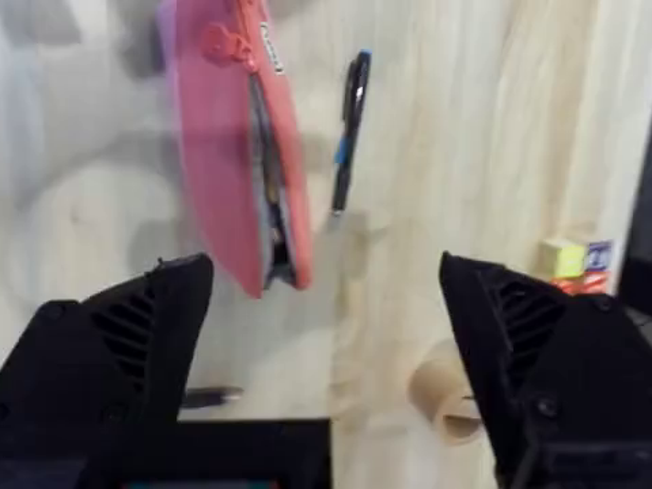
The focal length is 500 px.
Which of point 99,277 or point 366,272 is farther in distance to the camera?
point 366,272

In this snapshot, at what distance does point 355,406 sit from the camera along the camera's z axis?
0.483m

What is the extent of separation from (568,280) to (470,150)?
162 mm

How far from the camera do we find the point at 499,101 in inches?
17.43

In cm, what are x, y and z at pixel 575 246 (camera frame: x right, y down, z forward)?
(23.5, 0.2, 47.1)

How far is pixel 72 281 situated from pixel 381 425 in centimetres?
31.4

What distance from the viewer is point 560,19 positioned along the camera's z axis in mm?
438

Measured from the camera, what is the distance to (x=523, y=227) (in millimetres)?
484

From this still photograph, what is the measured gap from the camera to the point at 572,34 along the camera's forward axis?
445mm

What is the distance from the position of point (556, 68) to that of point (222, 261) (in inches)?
13.51

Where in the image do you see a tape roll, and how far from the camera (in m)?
(447,401), 0.442 m

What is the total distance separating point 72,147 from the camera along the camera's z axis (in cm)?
36.1

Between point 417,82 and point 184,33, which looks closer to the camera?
point 184,33

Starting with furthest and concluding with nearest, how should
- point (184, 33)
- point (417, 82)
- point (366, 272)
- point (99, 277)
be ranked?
1. point (366, 272)
2. point (417, 82)
3. point (99, 277)
4. point (184, 33)

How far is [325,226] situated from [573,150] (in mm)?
255

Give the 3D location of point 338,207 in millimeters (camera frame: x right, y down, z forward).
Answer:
(11, -32, 419)

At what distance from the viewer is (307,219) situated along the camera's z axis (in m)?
0.354

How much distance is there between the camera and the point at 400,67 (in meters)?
0.411

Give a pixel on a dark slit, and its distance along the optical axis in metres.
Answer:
[270, 177], 0.327 metres
